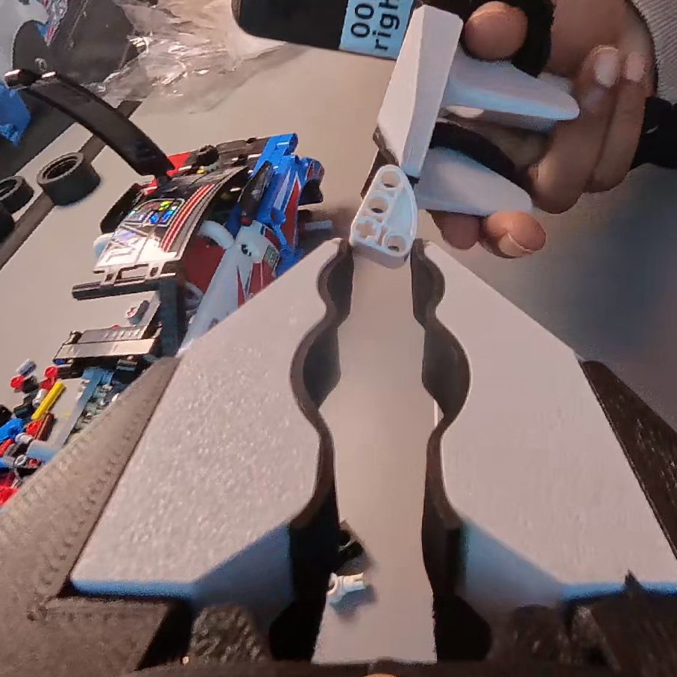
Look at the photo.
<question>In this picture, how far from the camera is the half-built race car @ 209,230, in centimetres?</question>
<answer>Estimated at 28.7 cm.</answer>
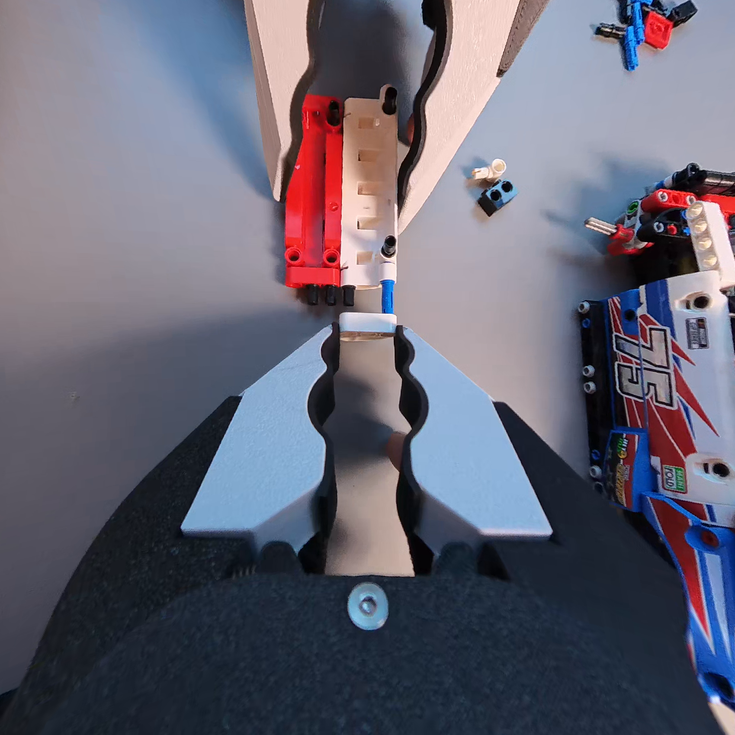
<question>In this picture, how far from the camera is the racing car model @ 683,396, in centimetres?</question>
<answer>Estimated at 13.7 cm.</answer>
